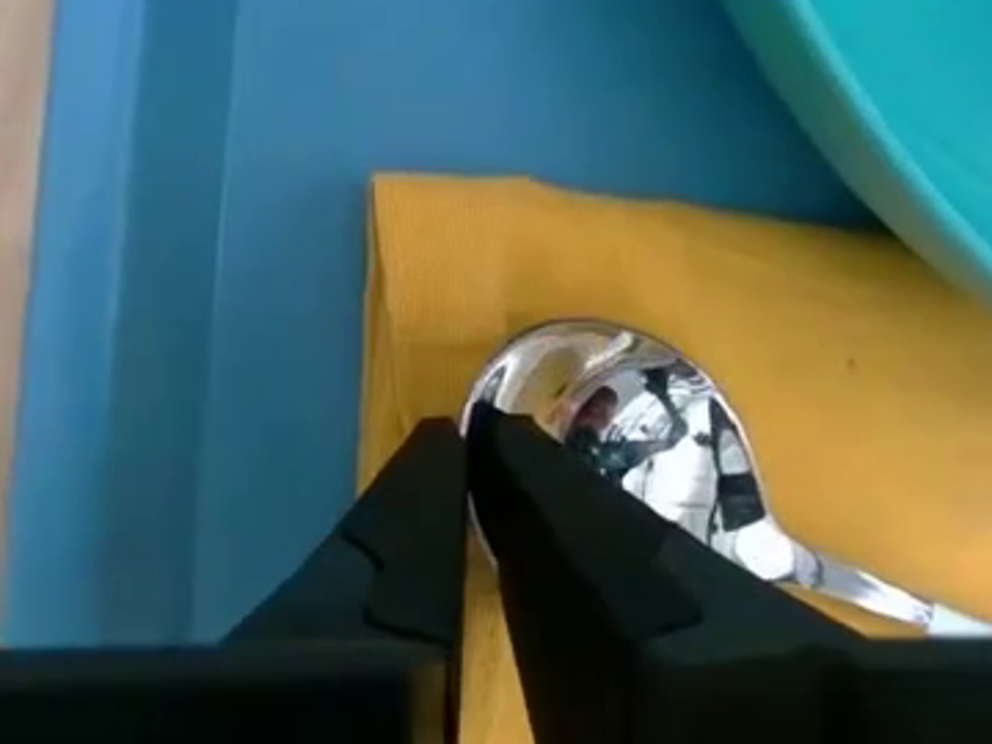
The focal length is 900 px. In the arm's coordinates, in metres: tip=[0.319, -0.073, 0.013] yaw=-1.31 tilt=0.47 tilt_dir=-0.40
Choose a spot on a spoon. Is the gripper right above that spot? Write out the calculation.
Spoon: at (651, 434)
Where the gripper would land: (434, 434)
Gap right in the picture ~ 0.024 m
Gap up in the picture ~ 0.001 m
Picture right, in the arm's axes = (cos(yaw), sin(yaw)) = (cos(-1.31), sin(-1.31)) = (0.258, -0.966)
Picture up, in the arm's axes = (-sin(yaw), cos(yaw)) = (0.966, 0.258)
Move = gap right * picture right + gap up * picture up = 0.024 * (0.258, -0.966) + 0.001 * (0.966, 0.258) = (0.007, -0.023) m
Goal = tip + move = (0.319, -0.073) + (0.007, -0.023) = (0.326, -0.096) m
Distance to move = sqrt(0.007**2 + (-0.023)**2) = 0.024 m
Lined up (within 0.02 m)? 0.024 >= 0.02, so no
